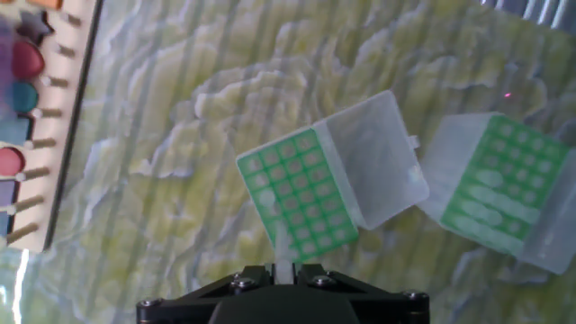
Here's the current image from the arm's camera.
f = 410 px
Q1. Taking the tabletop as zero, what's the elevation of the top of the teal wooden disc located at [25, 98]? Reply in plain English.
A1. The top of the teal wooden disc located at [25, 98] is 0.020 meters above the tabletop.

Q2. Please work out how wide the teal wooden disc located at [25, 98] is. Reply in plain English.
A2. To fit around the teal wooden disc located at [25, 98], the fingers should spread 0.028 meters.

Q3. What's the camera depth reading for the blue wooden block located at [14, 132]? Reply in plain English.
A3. The blue wooden block located at [14, 132] lies at roughly 0.501 meters from the camera.

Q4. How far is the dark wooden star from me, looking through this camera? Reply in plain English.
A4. From the viewpoint of this photo, the dark wooden star is 0.484 meters away.

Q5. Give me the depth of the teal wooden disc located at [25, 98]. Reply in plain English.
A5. The teal wooden disc located at [25, 98] sits 0.495 meters from the camera.

